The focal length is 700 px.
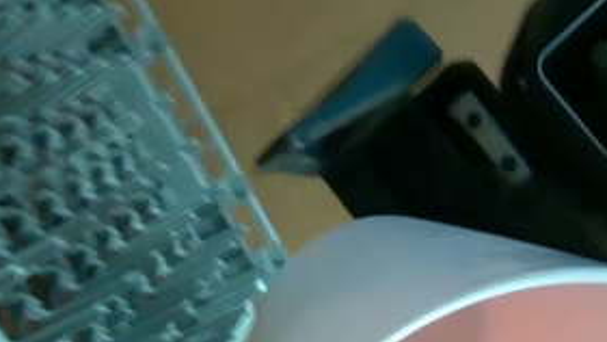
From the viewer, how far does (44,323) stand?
502 millimetres

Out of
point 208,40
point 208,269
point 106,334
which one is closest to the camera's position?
point 106,334

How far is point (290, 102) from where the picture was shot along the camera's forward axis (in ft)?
3.030

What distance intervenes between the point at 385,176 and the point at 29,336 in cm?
32.8

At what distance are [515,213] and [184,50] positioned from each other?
2.420ft

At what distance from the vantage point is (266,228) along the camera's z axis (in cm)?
82.9

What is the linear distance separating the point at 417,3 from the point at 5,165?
529 millimetres

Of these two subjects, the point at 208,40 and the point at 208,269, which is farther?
the point at 208,40

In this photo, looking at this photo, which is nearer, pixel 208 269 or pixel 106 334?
pixel 106 334

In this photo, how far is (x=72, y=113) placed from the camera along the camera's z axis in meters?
0.694

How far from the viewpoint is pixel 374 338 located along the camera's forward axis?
7.5 centimetres

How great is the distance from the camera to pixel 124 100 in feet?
2.579

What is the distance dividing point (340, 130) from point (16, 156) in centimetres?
42.3

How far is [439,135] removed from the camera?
264 mm

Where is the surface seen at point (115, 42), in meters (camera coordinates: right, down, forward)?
(-0.208, -0.140, 0.774)

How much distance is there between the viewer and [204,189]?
81.7cm

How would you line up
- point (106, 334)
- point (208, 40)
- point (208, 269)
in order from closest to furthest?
point (106, 334), point (208, 269), point (208, 40)

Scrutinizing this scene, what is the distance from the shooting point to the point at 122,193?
27.76 inches

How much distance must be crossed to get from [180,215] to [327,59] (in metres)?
0.285

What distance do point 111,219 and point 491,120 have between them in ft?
1.569

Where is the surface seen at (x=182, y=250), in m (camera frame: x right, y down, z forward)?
(-0.127, 0.082, 0.719)

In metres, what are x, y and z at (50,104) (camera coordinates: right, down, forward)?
(-0.244, -0.063, 0.666)
